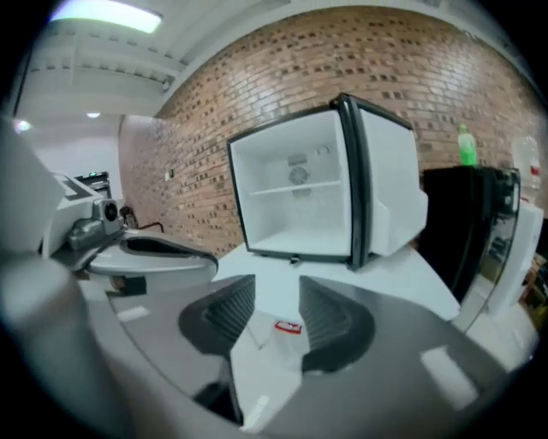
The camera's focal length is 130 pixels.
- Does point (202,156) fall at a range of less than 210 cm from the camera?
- Yes.
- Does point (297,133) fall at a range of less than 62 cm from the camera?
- Yes.
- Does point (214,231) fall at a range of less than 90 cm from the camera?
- No.
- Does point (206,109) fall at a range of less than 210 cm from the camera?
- Yes.
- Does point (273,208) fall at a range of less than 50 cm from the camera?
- No.
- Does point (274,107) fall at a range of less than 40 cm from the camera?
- No.
